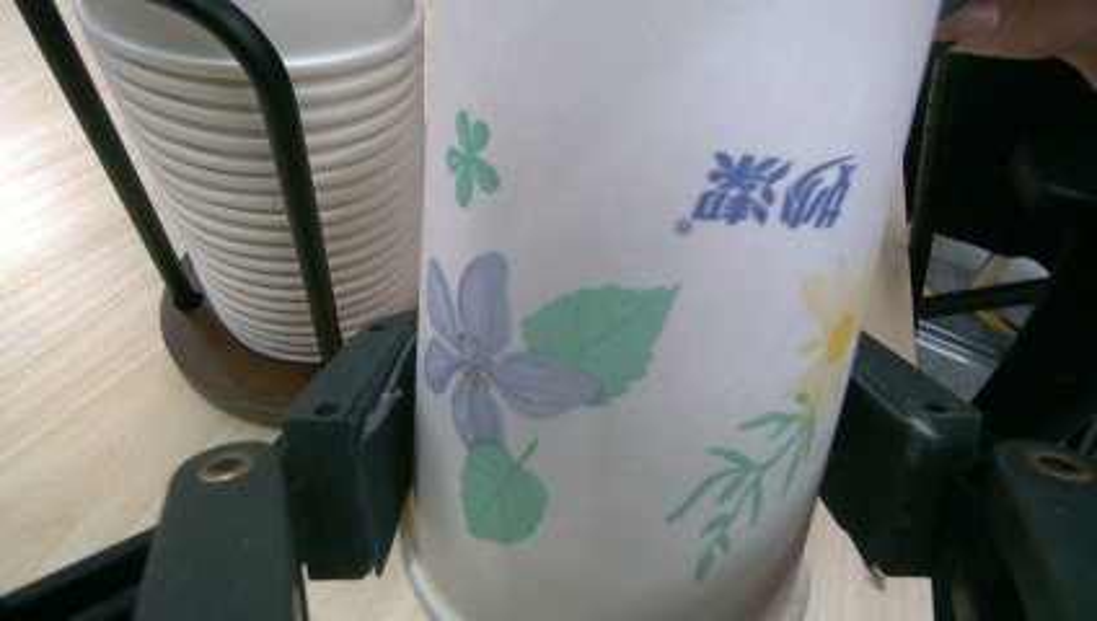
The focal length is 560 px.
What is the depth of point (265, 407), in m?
0.17
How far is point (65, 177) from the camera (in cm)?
22.9
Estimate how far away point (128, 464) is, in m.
0.16
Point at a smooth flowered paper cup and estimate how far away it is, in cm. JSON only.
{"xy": [663, 138], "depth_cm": 4.3}
